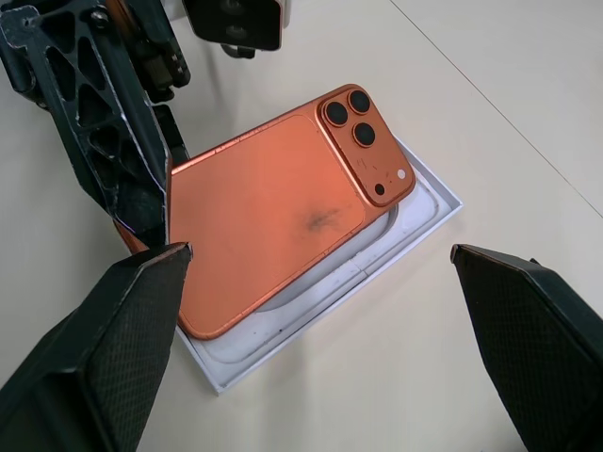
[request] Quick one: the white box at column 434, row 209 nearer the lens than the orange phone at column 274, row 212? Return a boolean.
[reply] false
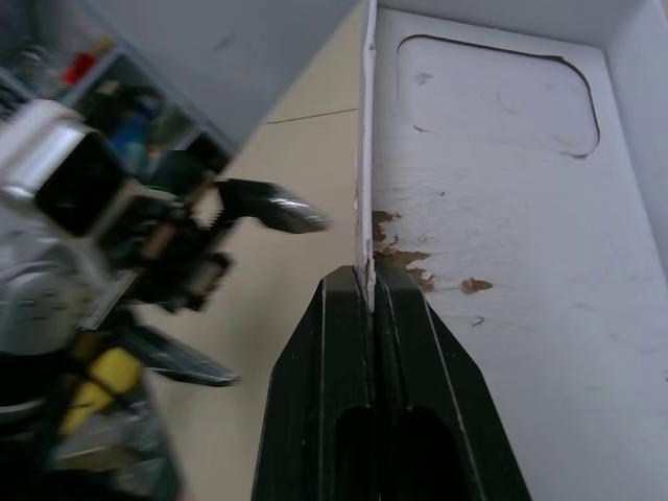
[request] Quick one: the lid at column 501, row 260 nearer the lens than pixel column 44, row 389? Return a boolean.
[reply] true
